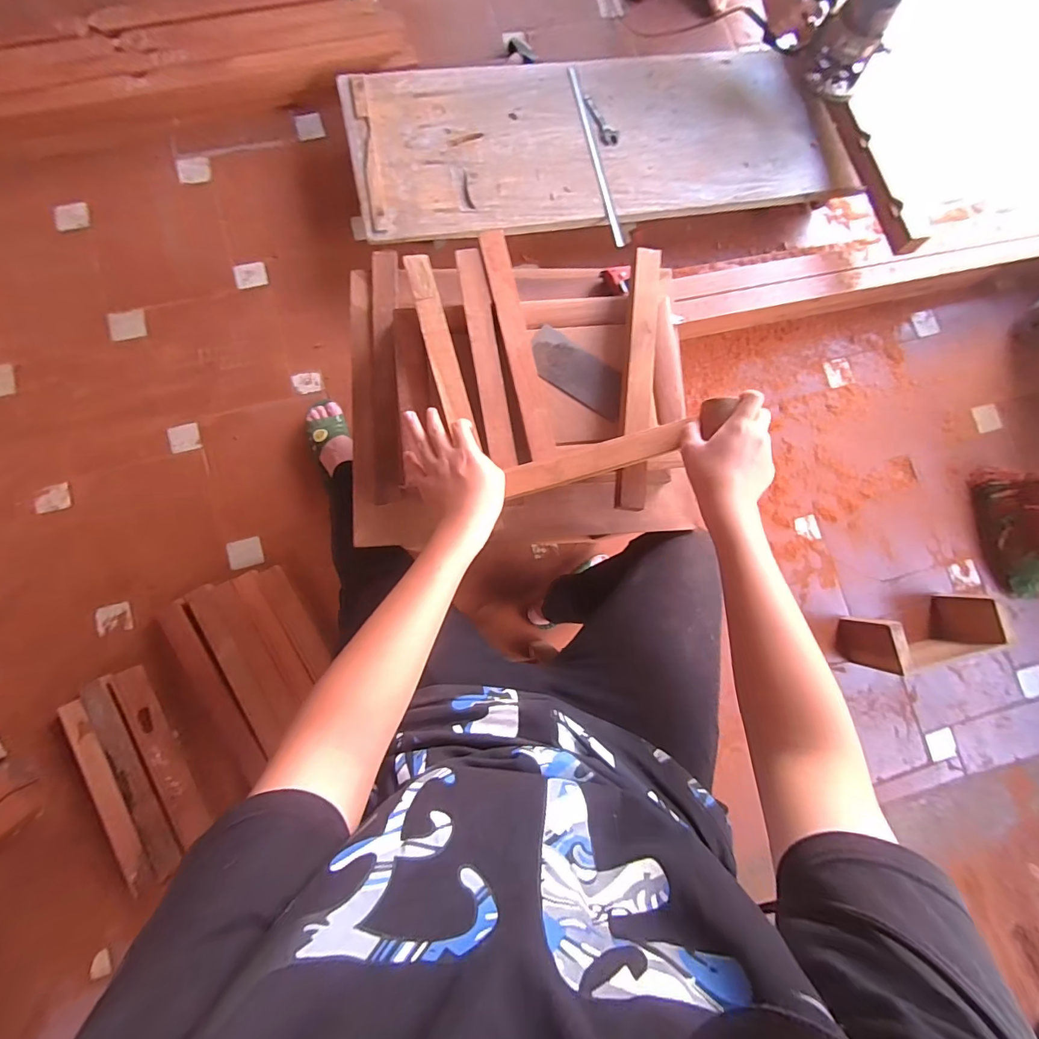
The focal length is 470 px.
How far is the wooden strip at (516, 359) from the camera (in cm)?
57.9
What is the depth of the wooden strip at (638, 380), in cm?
59.6
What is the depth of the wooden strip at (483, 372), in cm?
57.6
